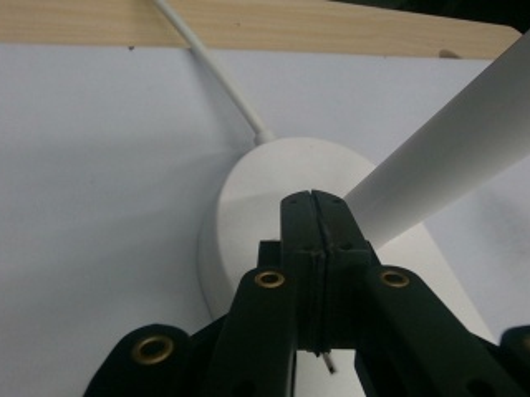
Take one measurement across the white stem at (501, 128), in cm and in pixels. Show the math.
Actual size: about 2.1 cm
Edge pixels: (473, 81), (520, 158)
Size in pixels = sqrt((520 - 473)^2 + (158 - 81)^2) = 90 px
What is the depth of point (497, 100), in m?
0.076
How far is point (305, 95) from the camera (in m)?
0.225
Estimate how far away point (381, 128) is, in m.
0.241
